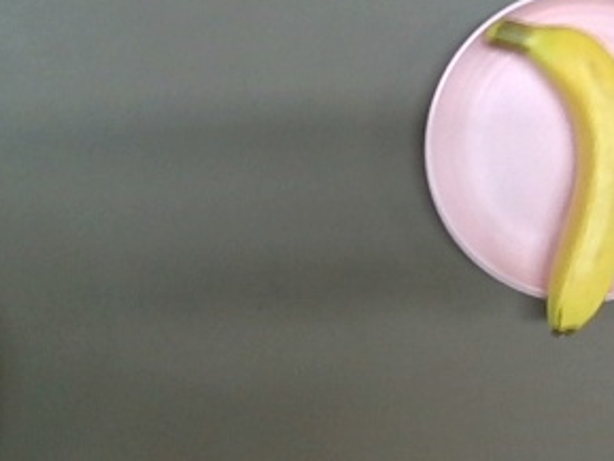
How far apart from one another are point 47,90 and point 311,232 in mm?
203

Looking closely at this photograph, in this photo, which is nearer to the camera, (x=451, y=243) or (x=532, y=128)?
(x=532, y=128)

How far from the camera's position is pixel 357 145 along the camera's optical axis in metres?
0.548

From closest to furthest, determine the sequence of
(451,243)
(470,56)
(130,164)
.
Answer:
(470,56)
(451,243)
(130,164)

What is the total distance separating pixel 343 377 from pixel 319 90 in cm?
20.0

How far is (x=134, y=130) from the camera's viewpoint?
22.91 inches

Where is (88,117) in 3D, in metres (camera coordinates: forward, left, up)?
(0.588, 0.145, 0.077)

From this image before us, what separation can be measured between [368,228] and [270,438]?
0.173 meters

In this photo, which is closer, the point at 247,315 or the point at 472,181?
the point at 472,181

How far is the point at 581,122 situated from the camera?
474 mm

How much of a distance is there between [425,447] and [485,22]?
11.70 inches

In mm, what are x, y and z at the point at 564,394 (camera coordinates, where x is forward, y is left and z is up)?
(550, -177, -114)

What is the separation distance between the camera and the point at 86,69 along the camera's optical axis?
58.1 centimetres

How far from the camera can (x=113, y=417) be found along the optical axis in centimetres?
63.4

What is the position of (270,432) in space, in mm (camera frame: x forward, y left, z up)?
(608, 24, -145)

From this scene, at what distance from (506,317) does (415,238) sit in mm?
82

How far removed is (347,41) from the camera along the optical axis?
0.535 m

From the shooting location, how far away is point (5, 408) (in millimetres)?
653

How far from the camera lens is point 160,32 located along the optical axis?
0.563 metres

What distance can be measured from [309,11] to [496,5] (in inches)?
4.75

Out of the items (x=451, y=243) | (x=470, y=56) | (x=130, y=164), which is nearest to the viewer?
(x=470, y=56)

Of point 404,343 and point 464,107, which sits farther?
point 404,343

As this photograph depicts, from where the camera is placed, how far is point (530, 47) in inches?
18.66
